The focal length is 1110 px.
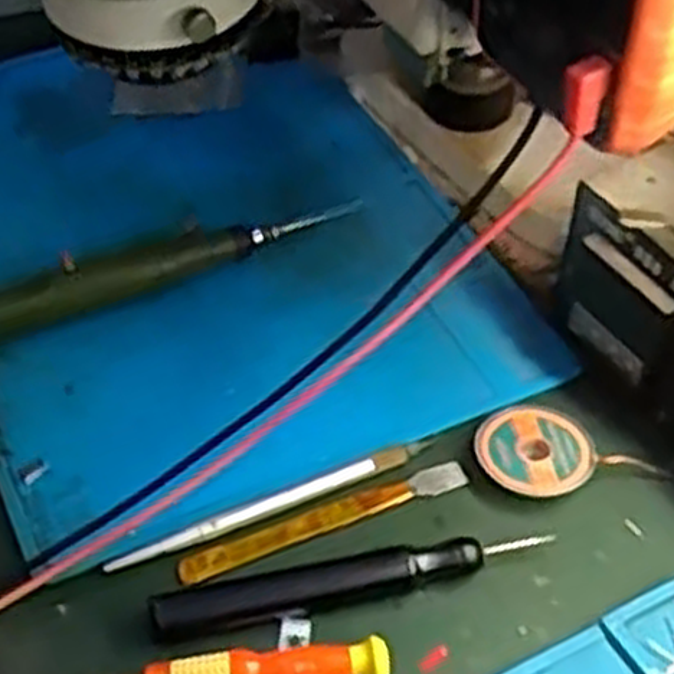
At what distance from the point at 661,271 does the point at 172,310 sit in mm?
216

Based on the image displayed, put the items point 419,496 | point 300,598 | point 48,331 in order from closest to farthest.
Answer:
point 300,598 → point 419,496 → point 48,331

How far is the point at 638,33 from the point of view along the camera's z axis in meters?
0.335

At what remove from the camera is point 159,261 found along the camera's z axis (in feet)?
1.687

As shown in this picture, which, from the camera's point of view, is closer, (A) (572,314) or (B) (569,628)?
(B) (569,628)

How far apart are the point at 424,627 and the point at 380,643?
0.91 inches

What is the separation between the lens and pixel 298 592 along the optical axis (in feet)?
1.333

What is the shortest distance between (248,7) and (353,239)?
0.145m

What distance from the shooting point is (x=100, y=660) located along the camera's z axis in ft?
1.277

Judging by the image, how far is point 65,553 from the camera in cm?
40.4

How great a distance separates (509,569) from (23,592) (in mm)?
183

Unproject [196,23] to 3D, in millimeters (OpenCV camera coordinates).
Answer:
(-52, -116, 413)

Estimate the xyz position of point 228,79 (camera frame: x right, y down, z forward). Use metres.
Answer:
(-0.061, -0.143, 0.623)

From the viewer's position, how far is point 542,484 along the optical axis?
0.440 metres

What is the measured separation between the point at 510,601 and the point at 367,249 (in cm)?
19.5

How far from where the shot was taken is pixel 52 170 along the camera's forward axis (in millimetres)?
607

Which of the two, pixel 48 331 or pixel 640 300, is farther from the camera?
pixel 48 331

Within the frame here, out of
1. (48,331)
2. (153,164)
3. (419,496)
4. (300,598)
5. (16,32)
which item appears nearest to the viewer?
(300,598)

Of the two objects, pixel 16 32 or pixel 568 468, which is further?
pixel 16 32

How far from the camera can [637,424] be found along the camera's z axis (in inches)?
18.63

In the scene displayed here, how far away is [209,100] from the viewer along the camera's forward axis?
2.037 feet

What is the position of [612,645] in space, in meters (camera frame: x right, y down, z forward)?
(0.097, 0.110, 0.401)

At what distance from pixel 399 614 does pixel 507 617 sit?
4.0 cm
